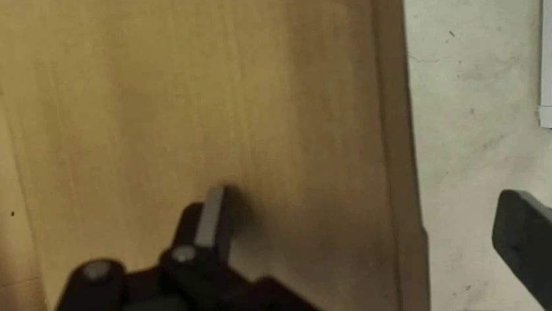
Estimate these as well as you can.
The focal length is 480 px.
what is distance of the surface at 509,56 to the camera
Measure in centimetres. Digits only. 144.2
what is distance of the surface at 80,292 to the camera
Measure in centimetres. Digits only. 10.1
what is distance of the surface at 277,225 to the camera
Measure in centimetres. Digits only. 14.9
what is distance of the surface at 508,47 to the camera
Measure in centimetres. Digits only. 143.4
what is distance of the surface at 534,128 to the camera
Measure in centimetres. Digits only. 153.0
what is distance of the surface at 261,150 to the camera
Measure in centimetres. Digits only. 14.6
